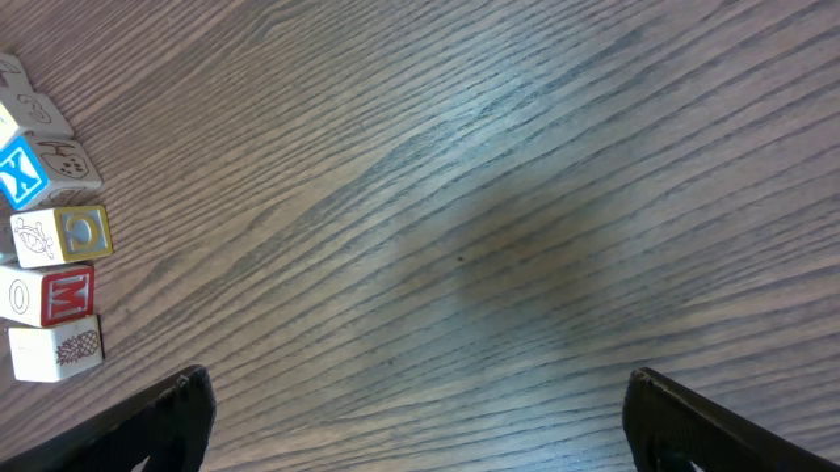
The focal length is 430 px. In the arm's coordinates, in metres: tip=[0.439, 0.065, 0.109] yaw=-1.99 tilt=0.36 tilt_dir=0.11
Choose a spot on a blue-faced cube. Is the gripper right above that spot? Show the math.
Blue-faced cube: pixel (50, 177)
Going straight down, the gripper lands at: (462, 278)
Gap right in the image ~ -0.213 m
Gap up in the image ~ 0.048 m
Image right, in the arm's axes = (cos(yaw), sin(yaw)) = (cos(-1.99), sin(-1.99)) = (-0.407, -0.913)
Image up, in the arm's axes = (-sin(yaw), cos(yaw)) = (0.913, -0.407)
Move = gap right * image right + gap up * image up = -0.213 * (-0.407, -0.913) + 0.048 * (0.913, -0.407) = (0.131, 0.175) m
New position = tip + move = (0.439, 0.065) + (0.131, 0.175) = (0.570, 0.240) m
Distance to move = sqrt(0.131**2 + 0.175**2) = 0.219 m
Lined up (within 0.02 m)? 0.219 >= 0.02, so no
